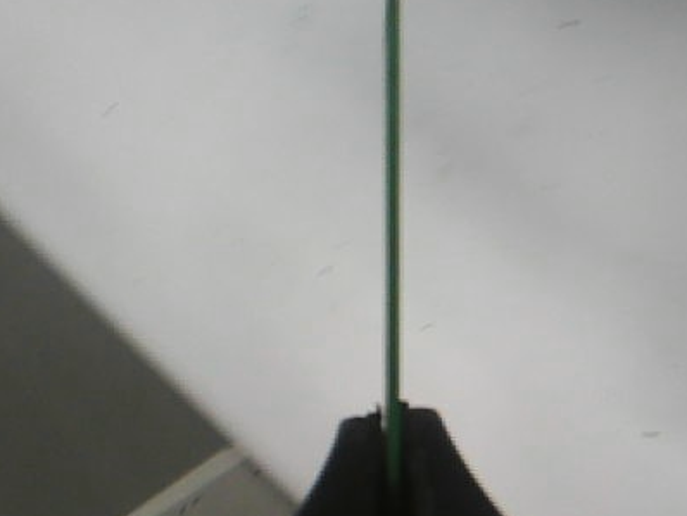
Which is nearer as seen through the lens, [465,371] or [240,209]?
[465,371]

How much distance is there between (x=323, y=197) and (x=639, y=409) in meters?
0.121

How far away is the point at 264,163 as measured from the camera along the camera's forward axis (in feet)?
0.982

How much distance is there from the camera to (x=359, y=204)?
0.922 feet

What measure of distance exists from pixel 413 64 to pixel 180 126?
0.306 ft

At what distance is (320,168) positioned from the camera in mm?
289

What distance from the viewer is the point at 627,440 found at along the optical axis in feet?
0.767

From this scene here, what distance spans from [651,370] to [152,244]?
0.588 ft

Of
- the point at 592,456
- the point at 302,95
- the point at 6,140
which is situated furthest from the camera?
the point at 6,140

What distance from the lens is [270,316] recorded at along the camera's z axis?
0.289m

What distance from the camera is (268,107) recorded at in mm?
302

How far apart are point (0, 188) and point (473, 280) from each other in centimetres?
20.5

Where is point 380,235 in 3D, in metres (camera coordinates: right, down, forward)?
(0.012, -0.007, 0.275)

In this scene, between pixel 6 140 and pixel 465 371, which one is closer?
pixel 465 371

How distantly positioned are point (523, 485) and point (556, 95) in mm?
116

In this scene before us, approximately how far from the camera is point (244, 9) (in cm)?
31.2

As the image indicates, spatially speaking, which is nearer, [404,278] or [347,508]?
[347,508]

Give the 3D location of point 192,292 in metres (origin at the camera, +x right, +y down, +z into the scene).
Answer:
(-0.054, 0.012, 0.305)

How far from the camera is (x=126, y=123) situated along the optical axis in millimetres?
329

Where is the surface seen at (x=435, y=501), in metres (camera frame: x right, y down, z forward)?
(0.010, 0.025, 0.088)

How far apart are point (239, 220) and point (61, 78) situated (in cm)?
10.7

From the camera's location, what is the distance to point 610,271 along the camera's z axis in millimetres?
242

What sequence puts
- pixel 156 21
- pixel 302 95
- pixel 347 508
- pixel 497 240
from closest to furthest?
pixel 347 508 < pixel 497 240 < pixel 302 95 < pixel 156 21
